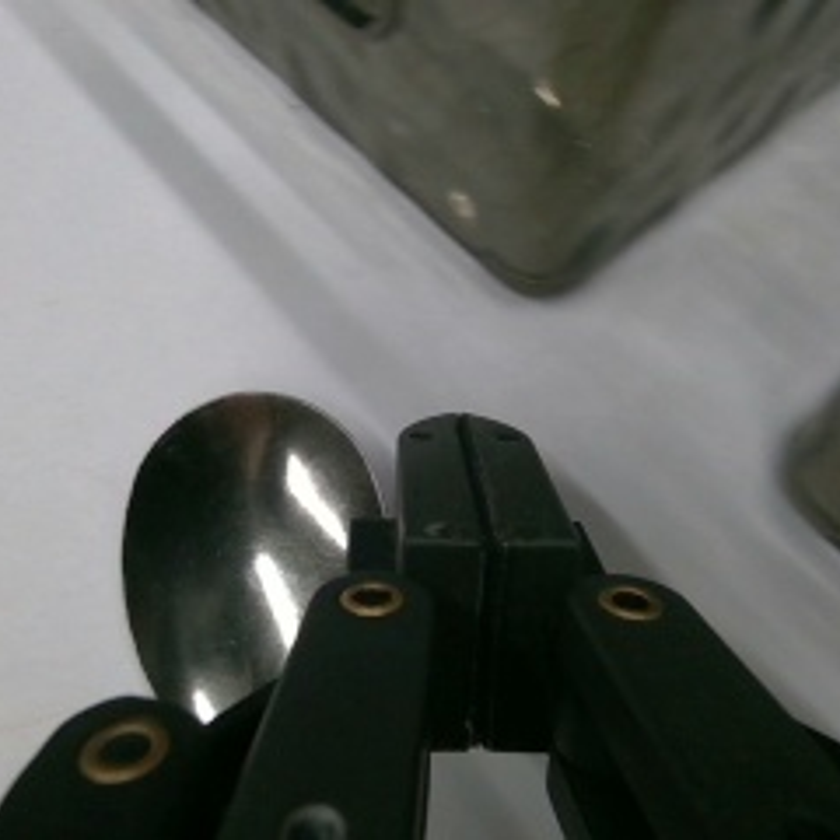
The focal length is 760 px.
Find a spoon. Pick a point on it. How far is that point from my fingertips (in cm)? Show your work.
Where the fingertips would meet: at (440, 479), depth ~ 11.2 cm
Spoon: at (253, 484), depth ~ 9.4 cm
Forward = object depth - fingertip depth = 9.4 - 11.2 = -1.8 cm
Right of the fingertips ~ -2.4 cm
Down from the fingertips ~ -0.1 cm
Straight-line distance = sqrt(forward**2 + right**2 + down**2) = sqrt((-1.8)**2 + (-2.4)**2 + (-0.1)**2) = 3.0 cm
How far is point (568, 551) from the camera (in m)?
0.073
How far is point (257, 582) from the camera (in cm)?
9.0
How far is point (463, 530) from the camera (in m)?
0.076
